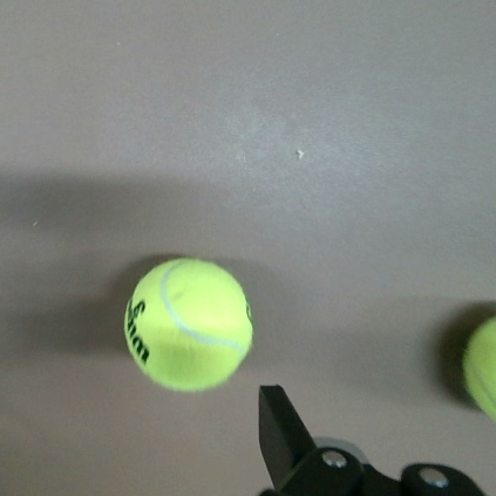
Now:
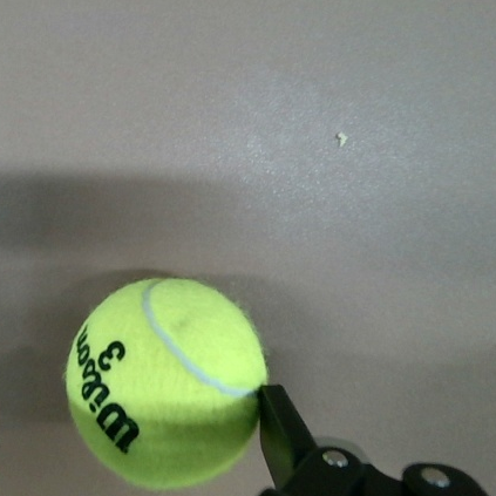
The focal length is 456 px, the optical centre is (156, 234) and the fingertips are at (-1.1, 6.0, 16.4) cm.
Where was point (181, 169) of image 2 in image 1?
[190, 173]
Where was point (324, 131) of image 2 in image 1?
[288, 148]
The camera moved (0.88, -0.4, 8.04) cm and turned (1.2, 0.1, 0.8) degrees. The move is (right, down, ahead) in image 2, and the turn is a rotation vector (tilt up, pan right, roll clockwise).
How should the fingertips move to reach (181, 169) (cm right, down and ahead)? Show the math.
Match in image 1: (190, 173)
Lens distortion: small
With the camera's turn undone = (190, 173) rotated by (-1.2, -0.1, -0.8) degrees = (188, 182)
Parallax in y = 182 - 169 = 13 px
Pixels from centre = 182 - 234 = -52 px
Depth = (focal length · move down - pixels from centre · move ahead) / parallax = (456 · (-0.4) - (-52) · 8.04) / 13 = (-182.4 - (-418.08)) / 13 = 235.68 / 13 = 18.1 cm
Right of the camera = (x - centre x) · depth / focal length = (181 - 156) · 18.1 / 456 = 1.0 cm
Down from the camera = (y - centre y) · depth / focal length = (169 - 234) · 18.1 / 456 = -2.6 cm
Offset = (right, down, depth) - fingertips = (1.0, -2.6, 18.1) - (-1.1, 6.0, 16.4) = (2.1, -8.6, 1.7) cm
Between the fingers? no
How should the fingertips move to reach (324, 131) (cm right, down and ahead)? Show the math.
Match in image 1: (288, 148)
Lens distortion: small
With the camera's turn undone = (288, 148) rotated by (-1.2, -0.1, -0.8) degrees = (286, 156)
Parallax in x = 286 - 324 = -38 px
Pixels from centre = 286 - 156 = 130 px
Depth = (focal length · move right - pixels from centre · move ahead) / parallax = (456 · 0.88 - 130 · 8.04) / (-38) = (401.28 - 1045.2) / (-38) = -643.92 / (-38) = 16.9 cm
Right of the camera = (x - centre x) · depth / focal length = (324 - 156) · 16.9 / 456 = 6.2 cm
Down from the camera = (y - centre y) · depth / focal length = (131 - 234) · 16.9 / 456 = -3.8 cm
Offset = (right, down, depth) - fingertips = (6.2, -3.8, 16.9) - (-1.1, 6.0, 16.4) = (7.3, -9.8, 0.5) cm
Between the fingers? no
